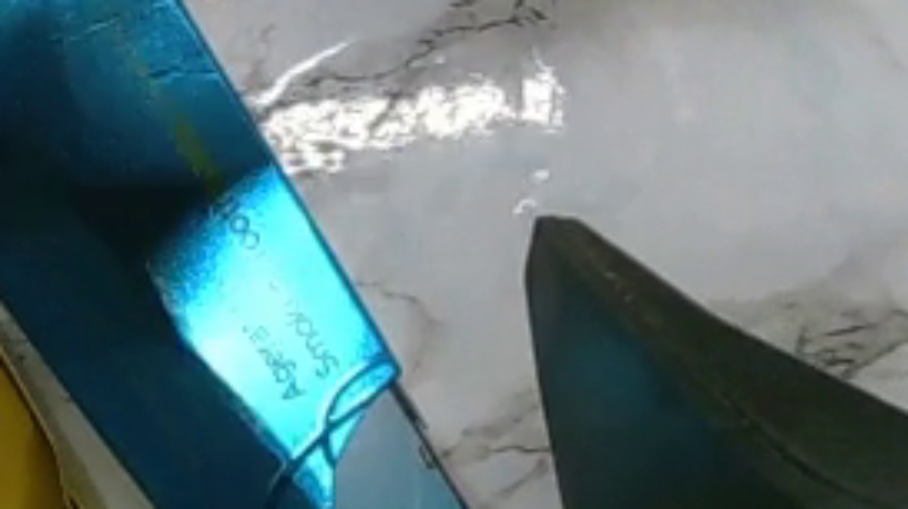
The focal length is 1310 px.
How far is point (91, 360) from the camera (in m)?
0.17
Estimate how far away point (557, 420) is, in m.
0.14
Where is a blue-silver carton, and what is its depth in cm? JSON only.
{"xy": [11, 31], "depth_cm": 15.6}
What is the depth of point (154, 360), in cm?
17.2
